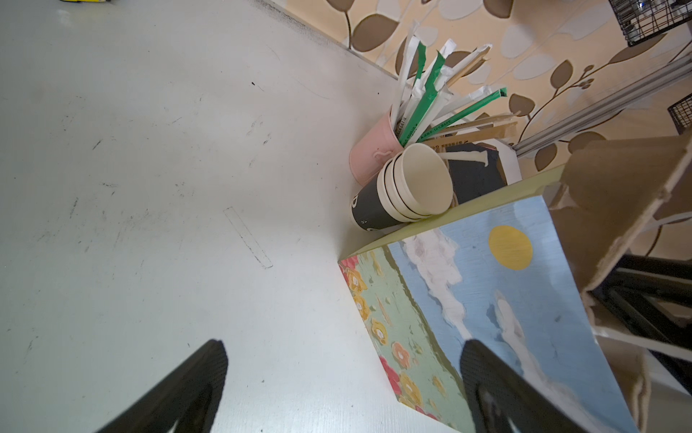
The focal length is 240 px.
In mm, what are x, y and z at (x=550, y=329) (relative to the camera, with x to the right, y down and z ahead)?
(120, 62, 140)

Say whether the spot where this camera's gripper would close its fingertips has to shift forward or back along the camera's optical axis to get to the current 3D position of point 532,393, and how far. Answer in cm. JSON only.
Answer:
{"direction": "back", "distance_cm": 2.8}

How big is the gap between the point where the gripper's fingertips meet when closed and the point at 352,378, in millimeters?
275

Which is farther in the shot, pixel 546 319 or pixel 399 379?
pixel 399 379

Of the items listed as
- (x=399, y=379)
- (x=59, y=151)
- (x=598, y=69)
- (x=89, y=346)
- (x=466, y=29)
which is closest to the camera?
(x=89, y=346)

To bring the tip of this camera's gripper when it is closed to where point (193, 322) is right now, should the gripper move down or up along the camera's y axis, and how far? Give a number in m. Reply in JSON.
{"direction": "down", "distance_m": 0.055}

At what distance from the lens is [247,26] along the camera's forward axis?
1.310ft

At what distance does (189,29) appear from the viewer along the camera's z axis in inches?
13.71

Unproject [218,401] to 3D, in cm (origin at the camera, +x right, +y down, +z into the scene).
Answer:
(-4.7, 6.4, 8.9)

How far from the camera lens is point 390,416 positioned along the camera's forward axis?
0.334 meters

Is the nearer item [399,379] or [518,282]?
[518,282]

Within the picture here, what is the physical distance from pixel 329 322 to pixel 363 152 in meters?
0.246

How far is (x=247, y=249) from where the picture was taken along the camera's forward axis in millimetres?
304

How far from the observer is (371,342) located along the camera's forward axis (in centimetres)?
35.2

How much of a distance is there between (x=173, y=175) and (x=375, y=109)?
378 mm

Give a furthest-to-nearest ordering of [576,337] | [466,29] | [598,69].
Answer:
1. [598,69]
2. [466,29]
3. [576,337]

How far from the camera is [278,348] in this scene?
0.290 m

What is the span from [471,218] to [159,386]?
17.5cm

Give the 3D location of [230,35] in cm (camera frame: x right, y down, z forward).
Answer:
(-18.0, -26.6, 37.9)

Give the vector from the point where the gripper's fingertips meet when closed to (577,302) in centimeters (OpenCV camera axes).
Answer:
(12.3, -0.8, 3.2)

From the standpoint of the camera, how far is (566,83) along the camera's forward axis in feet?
1.924

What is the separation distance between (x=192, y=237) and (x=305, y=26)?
42.8cm

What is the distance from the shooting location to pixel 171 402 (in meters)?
0.065

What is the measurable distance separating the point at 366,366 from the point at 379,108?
0.447m

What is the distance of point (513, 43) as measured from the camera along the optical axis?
52.7 centimetres

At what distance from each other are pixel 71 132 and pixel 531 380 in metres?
0.456

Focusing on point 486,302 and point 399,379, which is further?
point 399,379
